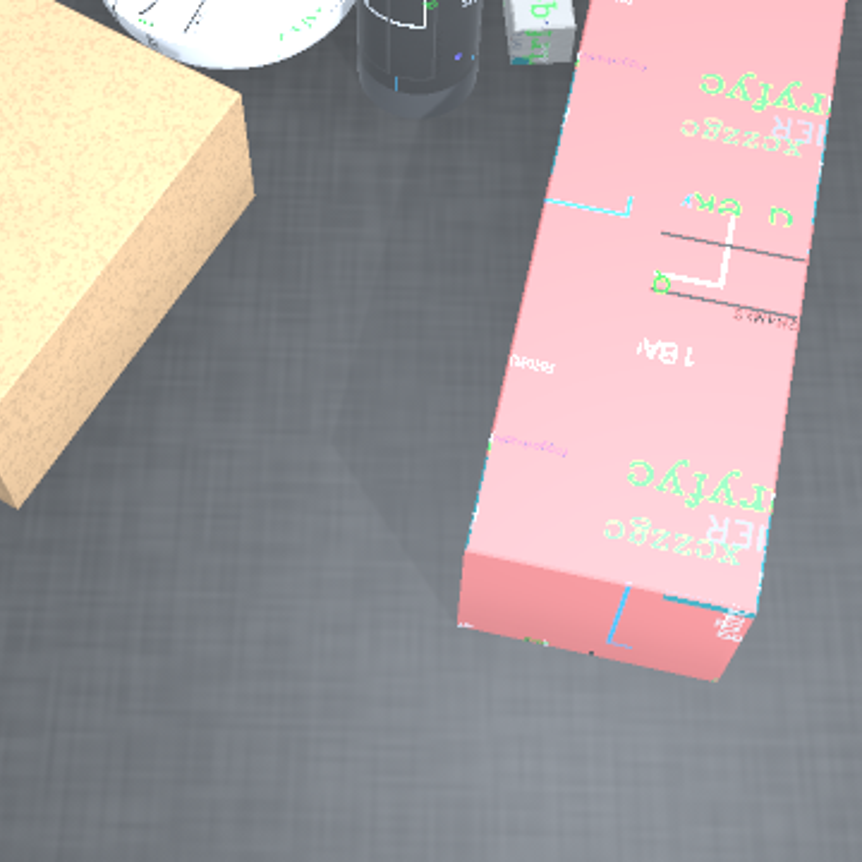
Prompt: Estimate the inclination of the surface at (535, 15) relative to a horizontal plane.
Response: 2°

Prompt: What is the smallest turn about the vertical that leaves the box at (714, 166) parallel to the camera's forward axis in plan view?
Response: 10°

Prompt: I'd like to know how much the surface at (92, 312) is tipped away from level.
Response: 90°

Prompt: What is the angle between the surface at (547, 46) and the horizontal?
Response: 90°

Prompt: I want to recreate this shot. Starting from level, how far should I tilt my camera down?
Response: 64°

